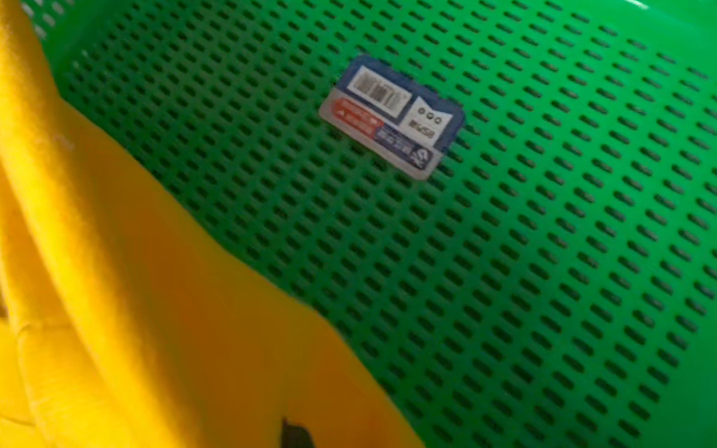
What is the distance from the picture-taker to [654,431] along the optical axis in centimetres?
23.3

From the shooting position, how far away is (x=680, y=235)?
0.812ft

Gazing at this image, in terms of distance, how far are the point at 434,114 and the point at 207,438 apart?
209mm

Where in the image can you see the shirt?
[80, 273]

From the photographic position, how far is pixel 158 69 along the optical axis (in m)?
0.284

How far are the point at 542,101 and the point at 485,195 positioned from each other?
0.047 meters

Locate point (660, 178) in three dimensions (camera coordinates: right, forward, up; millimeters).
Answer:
(115, 253, 19)

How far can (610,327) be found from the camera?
241 mm

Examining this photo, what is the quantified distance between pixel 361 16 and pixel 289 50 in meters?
0.039

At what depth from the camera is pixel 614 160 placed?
0.838 ft

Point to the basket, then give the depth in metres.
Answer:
[594,79], 0.264 metres

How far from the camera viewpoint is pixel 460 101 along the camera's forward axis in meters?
0.265

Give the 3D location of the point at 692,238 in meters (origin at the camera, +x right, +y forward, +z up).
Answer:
(0.123, 0.248, -0.002)

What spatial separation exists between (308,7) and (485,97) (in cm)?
9.6

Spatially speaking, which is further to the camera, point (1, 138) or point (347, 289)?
point (347, 289)

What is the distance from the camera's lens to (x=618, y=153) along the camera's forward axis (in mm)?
257

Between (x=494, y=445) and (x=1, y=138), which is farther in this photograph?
(x=494, y=445)

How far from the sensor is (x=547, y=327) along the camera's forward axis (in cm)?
24.2

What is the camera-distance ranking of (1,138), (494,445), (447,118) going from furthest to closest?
(447,118) → (494,445) → (1,138)
